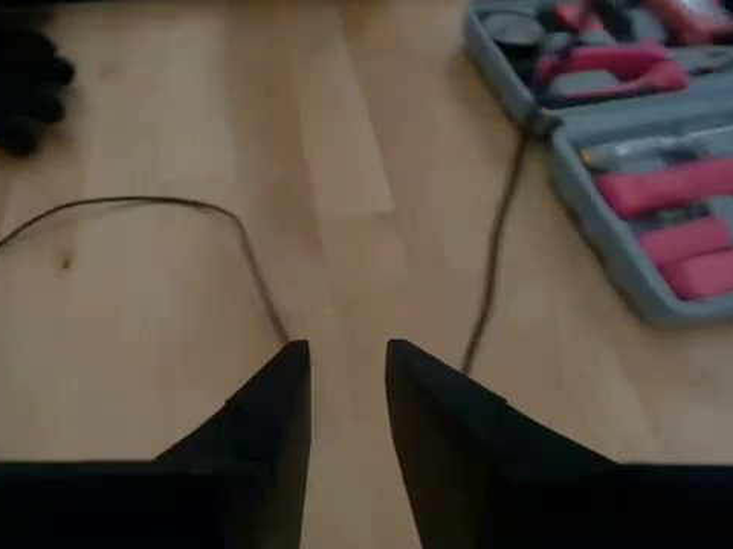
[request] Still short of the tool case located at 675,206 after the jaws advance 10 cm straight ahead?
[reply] yes
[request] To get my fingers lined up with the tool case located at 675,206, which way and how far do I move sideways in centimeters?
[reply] right: 18.5 cm
